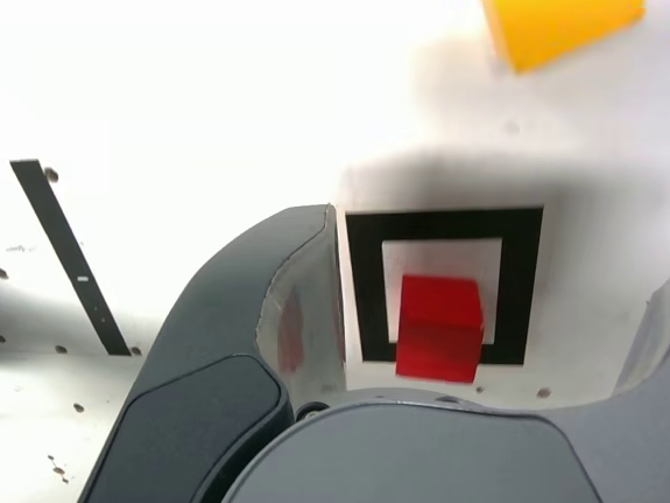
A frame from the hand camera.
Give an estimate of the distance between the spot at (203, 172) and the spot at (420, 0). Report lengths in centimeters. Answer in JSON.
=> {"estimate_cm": 13.2}
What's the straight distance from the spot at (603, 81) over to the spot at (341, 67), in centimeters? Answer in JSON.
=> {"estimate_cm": 10.9}
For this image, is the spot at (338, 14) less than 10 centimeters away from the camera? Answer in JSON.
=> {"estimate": false}
